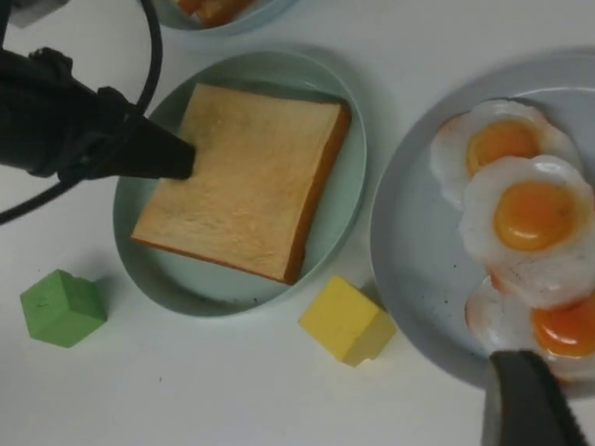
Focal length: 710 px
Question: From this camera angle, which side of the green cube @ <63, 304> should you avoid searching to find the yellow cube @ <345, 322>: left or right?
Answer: Left

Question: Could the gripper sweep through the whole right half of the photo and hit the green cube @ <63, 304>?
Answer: No

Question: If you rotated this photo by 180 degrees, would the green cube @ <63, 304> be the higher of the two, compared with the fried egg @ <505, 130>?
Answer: Yes

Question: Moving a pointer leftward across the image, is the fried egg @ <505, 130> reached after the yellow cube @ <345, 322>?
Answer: No

